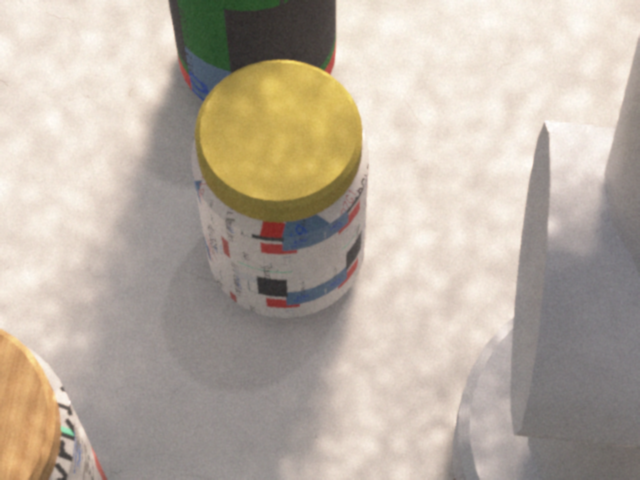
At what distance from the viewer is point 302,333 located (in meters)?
0.609

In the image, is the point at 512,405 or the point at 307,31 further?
the point at 307,31

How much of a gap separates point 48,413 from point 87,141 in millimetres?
204

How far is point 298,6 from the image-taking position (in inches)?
22.71

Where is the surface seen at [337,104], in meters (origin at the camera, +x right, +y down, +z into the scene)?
(0.006, -0.047, 0.536)

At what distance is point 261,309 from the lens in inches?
23.65

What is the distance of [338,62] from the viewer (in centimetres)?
66.1

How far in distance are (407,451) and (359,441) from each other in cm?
1.9

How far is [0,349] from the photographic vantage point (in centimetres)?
47.4

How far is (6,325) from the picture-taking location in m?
0.611

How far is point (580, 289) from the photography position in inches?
15.56

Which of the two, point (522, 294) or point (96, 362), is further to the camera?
point (96, 362)

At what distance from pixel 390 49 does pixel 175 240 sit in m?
0.127

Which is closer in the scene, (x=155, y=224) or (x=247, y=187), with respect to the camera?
(x=247, y=187)

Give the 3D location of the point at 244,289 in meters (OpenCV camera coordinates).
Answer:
(-0.029, 0.019, 0.589)

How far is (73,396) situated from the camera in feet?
1.963

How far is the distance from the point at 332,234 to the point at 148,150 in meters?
0.127

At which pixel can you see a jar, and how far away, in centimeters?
(282, 187), 52.2 centimeters
